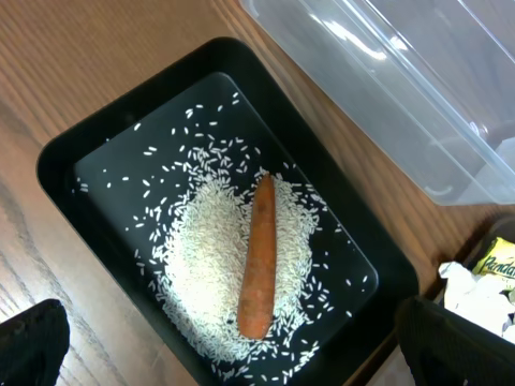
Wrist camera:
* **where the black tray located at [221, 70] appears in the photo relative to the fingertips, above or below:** above
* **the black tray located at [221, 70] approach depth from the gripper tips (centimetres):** 24.9
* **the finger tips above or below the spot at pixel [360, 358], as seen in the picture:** above
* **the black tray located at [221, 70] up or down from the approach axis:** up
